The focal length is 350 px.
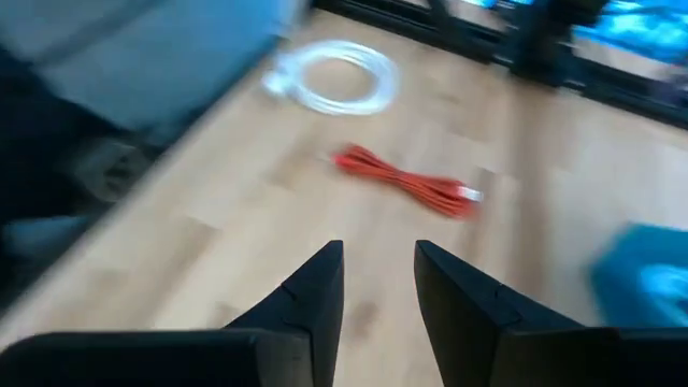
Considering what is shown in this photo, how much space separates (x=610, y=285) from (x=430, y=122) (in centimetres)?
25.6

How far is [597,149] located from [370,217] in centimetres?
32.7

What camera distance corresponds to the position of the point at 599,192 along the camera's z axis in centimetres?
40.8

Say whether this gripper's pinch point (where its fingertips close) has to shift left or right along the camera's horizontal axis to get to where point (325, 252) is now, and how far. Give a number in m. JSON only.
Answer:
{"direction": "left", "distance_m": 0.018}

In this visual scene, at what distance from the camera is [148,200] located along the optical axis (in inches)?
13.11

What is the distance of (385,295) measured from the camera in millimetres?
308

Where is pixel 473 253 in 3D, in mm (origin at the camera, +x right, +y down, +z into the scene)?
(120, 58, 342)

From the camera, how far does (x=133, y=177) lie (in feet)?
1.073

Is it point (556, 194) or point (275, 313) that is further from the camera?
point (556, 194)

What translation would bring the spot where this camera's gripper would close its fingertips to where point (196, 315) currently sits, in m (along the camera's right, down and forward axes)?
(-0.136, 0.079, 0.170)

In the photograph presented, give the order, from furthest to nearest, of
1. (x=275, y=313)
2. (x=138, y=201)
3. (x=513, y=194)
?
1. (x=513, y=194)
2. (x=138, y=201)
3. (x=275, y=313)

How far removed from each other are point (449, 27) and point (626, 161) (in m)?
0.304

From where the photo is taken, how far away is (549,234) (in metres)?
0.366

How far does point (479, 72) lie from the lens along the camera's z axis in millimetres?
521

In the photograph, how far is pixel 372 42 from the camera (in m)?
0.533

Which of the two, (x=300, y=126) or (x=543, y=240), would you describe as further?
(x=300, y=126)

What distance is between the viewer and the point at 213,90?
428 millimetres

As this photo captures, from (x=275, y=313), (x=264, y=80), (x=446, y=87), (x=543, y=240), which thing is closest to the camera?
(x=275, y=313)

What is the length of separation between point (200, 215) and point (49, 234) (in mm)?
126

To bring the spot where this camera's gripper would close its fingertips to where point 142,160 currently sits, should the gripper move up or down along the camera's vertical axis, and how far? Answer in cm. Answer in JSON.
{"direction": "up", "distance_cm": 5.1}

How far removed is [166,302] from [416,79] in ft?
1.338

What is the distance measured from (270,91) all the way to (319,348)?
39.2cm

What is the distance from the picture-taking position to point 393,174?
0.371m

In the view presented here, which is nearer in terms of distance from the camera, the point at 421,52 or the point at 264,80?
the point at 264,80

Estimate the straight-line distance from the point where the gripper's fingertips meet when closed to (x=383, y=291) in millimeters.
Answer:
212

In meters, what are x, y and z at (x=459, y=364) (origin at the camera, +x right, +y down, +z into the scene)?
(0.023, 0.036, 0.073)

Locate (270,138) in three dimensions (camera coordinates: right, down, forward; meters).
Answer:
(-0.092, -0.064, 0.398)
